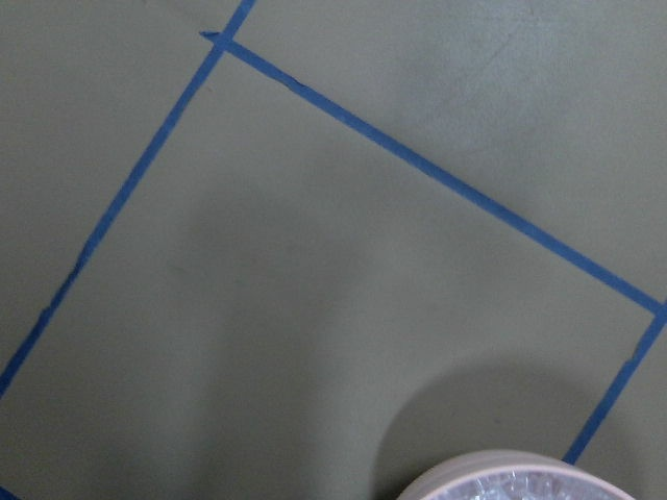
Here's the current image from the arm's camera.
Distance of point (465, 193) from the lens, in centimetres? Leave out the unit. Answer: 37.4
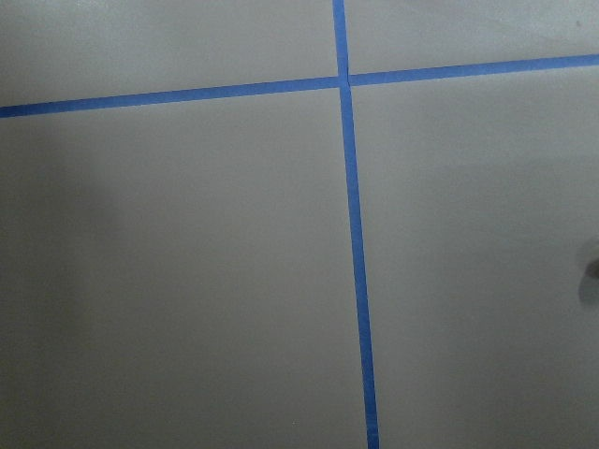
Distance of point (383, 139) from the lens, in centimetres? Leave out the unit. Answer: 37.5
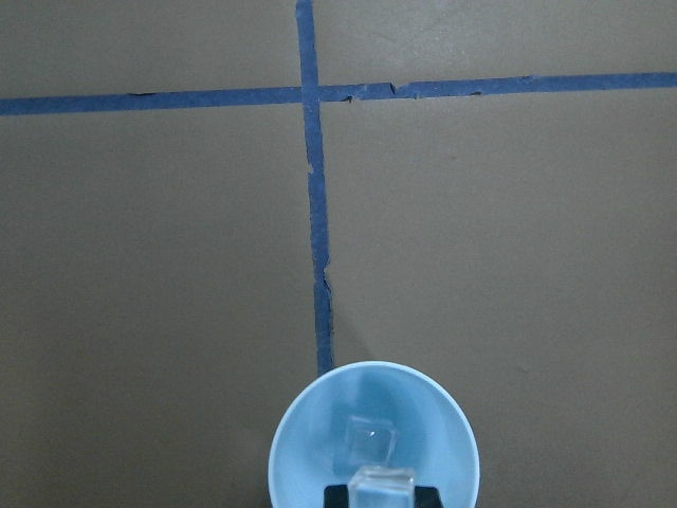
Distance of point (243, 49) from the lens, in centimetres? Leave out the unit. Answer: 28.4
